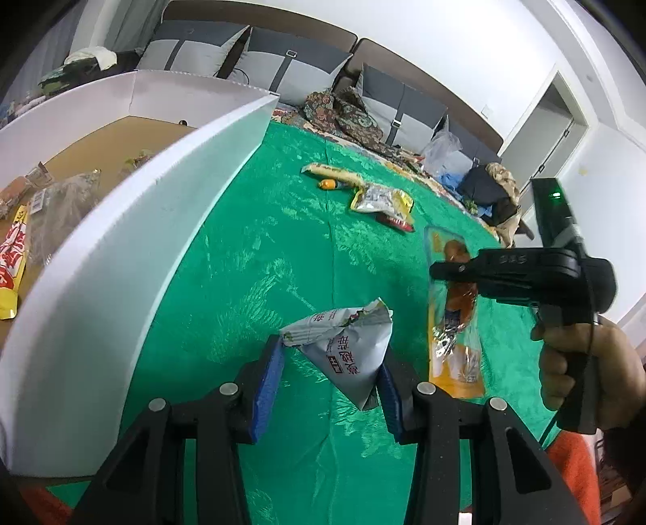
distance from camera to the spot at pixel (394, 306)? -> approximately 26.2 centimeters
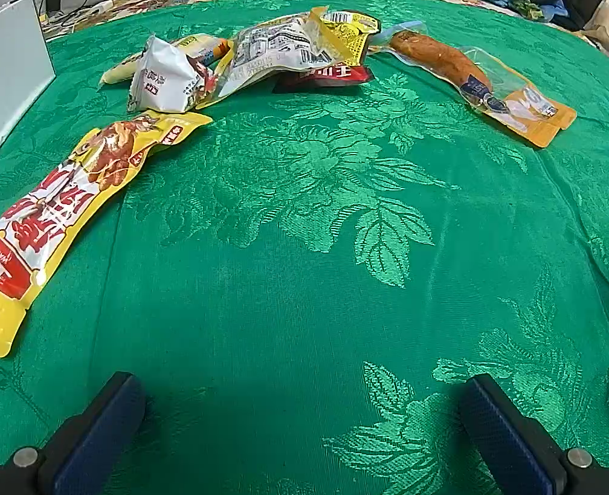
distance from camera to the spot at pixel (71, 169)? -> approximately 15.0 centimeters
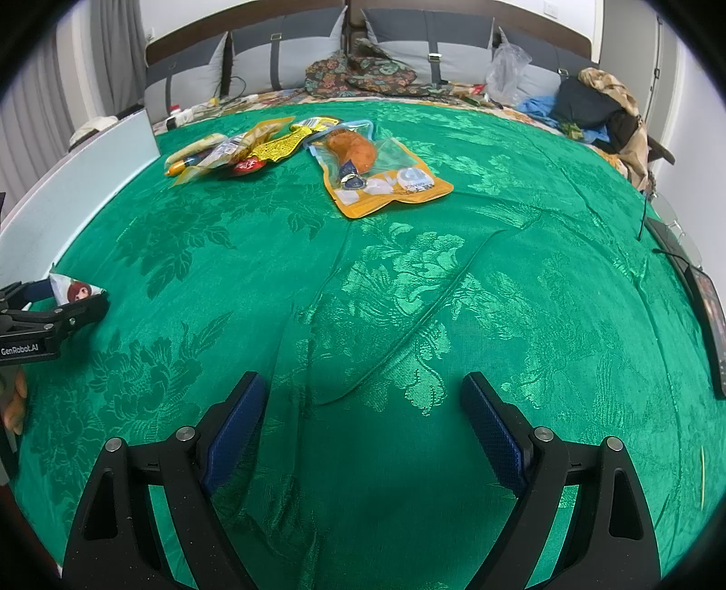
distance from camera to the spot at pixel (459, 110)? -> approximately 41.4 centimeters
